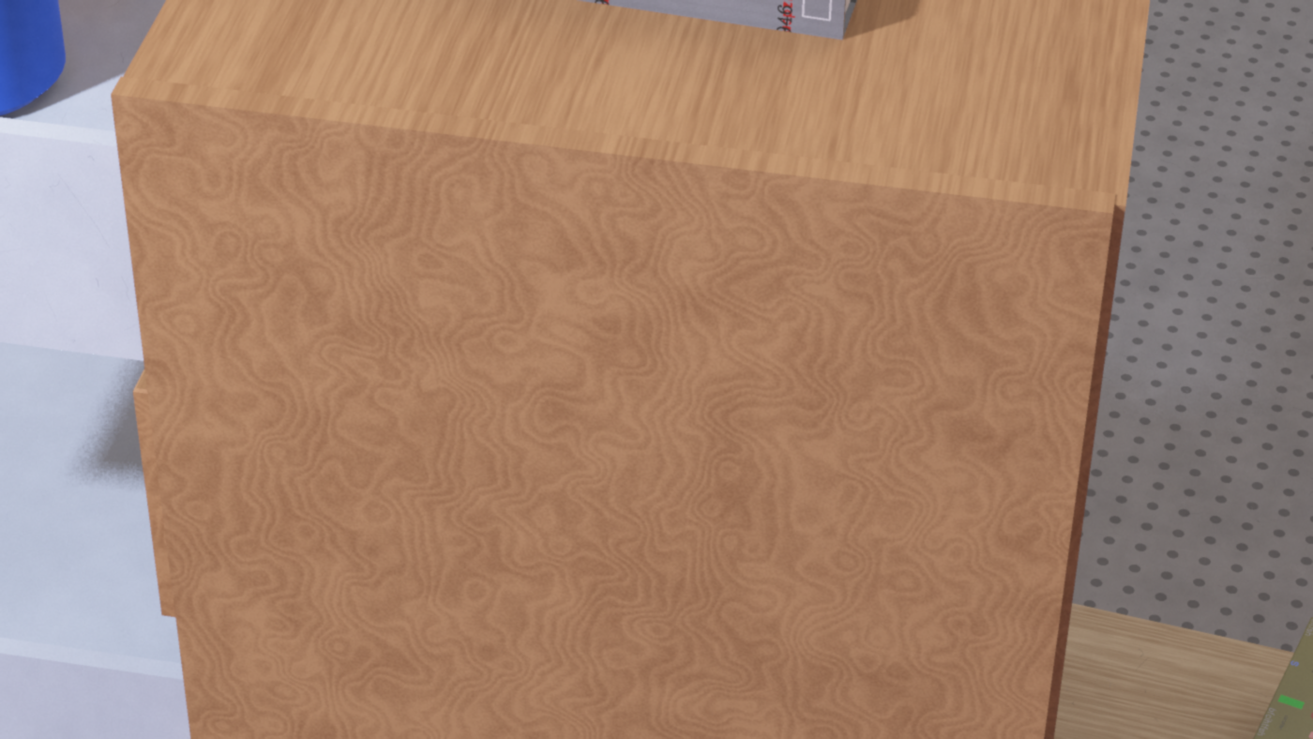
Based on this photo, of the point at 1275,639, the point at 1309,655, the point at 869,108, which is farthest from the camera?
the point at 1275,639

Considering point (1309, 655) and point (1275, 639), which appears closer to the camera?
point (1309, 655)

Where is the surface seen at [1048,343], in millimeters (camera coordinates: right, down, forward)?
(122, -8, 961)

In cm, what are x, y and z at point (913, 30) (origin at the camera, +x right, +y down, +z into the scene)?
(8.4, -11.0, 100.1)

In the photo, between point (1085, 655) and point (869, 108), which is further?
point (1085, 655)

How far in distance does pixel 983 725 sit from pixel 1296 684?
1.772 feet

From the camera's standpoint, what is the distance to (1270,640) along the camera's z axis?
2.814 meters

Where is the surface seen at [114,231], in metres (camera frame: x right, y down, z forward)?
(-0.180, -0.046, 1.025)

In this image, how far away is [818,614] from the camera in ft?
3.456

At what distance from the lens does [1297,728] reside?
154.4cm

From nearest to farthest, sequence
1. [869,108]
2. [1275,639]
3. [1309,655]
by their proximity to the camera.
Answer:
[869,108] < [1309,655] < [1275,639]

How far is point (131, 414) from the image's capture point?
141.1 centimetres

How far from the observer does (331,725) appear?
44.69 inches

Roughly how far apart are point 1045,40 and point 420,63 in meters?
0.202

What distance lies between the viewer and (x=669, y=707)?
109.6cm

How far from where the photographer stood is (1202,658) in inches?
65.44

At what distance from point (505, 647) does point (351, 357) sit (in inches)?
5.30

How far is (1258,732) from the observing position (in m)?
1.542

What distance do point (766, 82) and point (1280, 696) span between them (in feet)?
2.288

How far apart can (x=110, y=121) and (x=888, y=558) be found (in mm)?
350

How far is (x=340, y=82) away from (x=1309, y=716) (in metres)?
0.765

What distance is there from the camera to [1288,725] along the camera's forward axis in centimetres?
154.6
